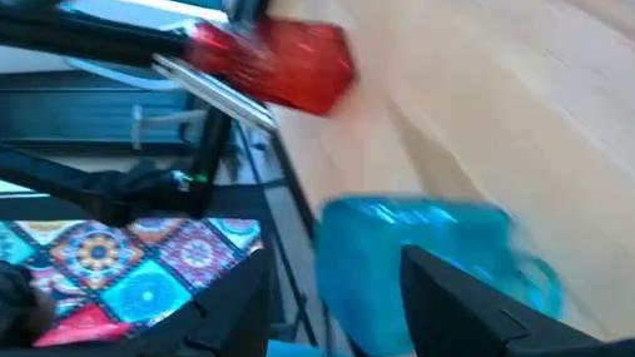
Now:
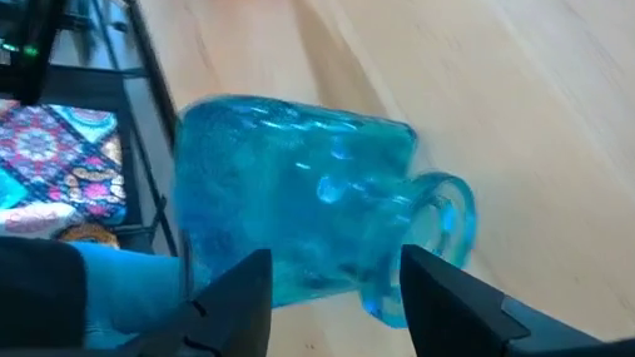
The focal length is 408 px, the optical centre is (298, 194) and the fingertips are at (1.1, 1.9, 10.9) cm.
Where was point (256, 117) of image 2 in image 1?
[374, 210]
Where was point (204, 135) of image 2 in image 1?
[335, 227]
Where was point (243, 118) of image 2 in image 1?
[365, 212]
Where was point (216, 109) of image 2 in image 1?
[344, 206]
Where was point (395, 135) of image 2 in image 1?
[487, 220]
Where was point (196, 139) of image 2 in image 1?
[329, 231]
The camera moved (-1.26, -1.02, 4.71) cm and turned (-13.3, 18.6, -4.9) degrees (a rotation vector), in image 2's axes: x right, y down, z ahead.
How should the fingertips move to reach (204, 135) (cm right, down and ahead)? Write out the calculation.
In image 1: (335, 227)
Lens distortion: small
With the camera's turn undone = (335, 227) rotated by (13.3, -18.6, 4.9) degrees = (201, 128)
Shift in y = 128 − 135 = -7 px, too small to triangulate
Depth by eye ≈ 15.5 cm
Right of the camera = (x − centre x) × depth ÷ focal length = (204 − 298) × 15.5 ÷ 408 = -3.6 cm
Down from the camera = (y − centre y) × depth ÷ focal length = (135 − 194) × 15.5 ÷ 408 = -2.2 cm
Offset = (right, down, depth) − fingertips = (-3.6, -2.2, 15.5) − (1.1, 1.9, 10.9) = (-4.7, -4.1, 4.6) cm
Is that point where the fingertips would close? no
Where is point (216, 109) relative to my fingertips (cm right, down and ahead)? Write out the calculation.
In image 1: (344, 206)
Lens distortion: small
With the camera's turn undone = (344, 206) rotated by (13.3, -18.6, 4.9) degrees = (212, 107)
Shift in x = 212 − 216 = -4 px, too small to triangulate
Depth by eye ≈ 15.4 cm
Right of the camera = (x − centre x) × depth ÷ focal length = (216 − 298) × 15.4 ÷ 408 = -3.1 cm
Down from the camera = (y − centre y) × depth ÷ focal length = (109 − 194) × 15.4 ÷ 408 = -3.2 cm
Offset = (right, down, depth) − fingertips = (-3.1, -3.2, 15.4) − (1.1, 1.9, 10.9) = (-4.2, -5.1, 4.5) cm
Is that point where the fingertips would close? no
